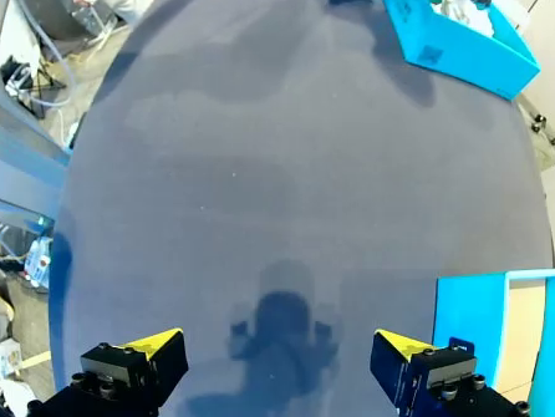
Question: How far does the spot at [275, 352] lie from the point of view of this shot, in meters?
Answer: 0.296m.

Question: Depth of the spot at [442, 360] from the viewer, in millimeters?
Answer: That's 57mm.

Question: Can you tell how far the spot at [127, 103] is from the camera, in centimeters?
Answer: I'd say 41.4cm.

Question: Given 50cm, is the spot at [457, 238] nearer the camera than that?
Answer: yes

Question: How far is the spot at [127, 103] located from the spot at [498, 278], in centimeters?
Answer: Around 70.2cm, point to point.

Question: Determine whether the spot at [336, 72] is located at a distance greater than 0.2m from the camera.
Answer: yes

